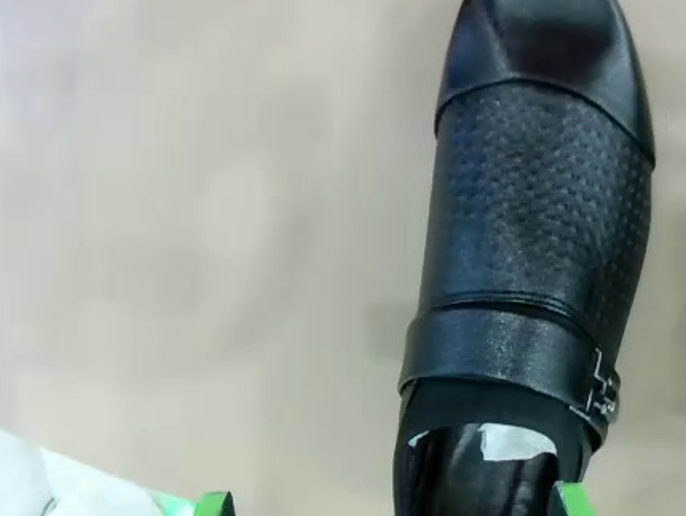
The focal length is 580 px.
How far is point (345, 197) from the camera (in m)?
0.26
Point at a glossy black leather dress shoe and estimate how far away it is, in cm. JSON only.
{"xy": [538, 227], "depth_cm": 18.0}
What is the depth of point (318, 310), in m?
0.28
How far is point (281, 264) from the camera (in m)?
0.28
